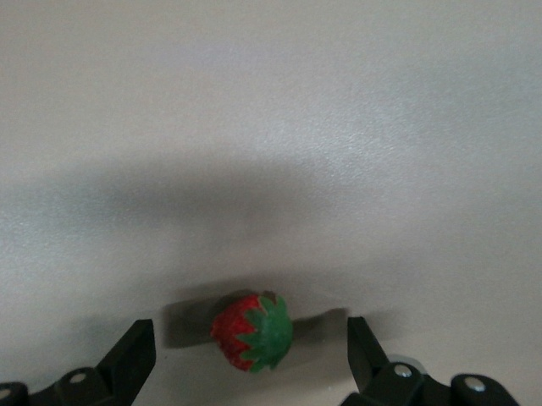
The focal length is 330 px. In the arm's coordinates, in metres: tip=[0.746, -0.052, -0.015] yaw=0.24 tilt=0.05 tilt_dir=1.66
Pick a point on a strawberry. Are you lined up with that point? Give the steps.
Strawberry: at (251, 331)
Spot straight below the gripper: (251, 323)
Error right in the image ≈ 0.001 m
Error up in the image ≈ 0.010 m, after correcting for the viewing angle (in raw pixels, the point is below the landing spot)
Image right, in the arm's axes = (cos(yaw), sin(yaw)) = (cos(0.24), sin(0.24)) = (0.971, 0.238)
Image up, in the arm's axes = (-sin(yaw), cos(yaw)) = (-0.238, 0.971)
Move = error right · image right + error up · image up = 0.001 · (0.971, 0.238) + 0.010 · (-0.238, 0.971) = (-0.001, 0.010) m
Target = tip + move = (0.746, -0.052) + (-0.001, 0.010) = (0.745, -0.042) m
Distance to move = √((-0.001)² + 0.010²) = 0.010 m
Lined up (within 0.02 m)? 0.010 < 0.02, so yes
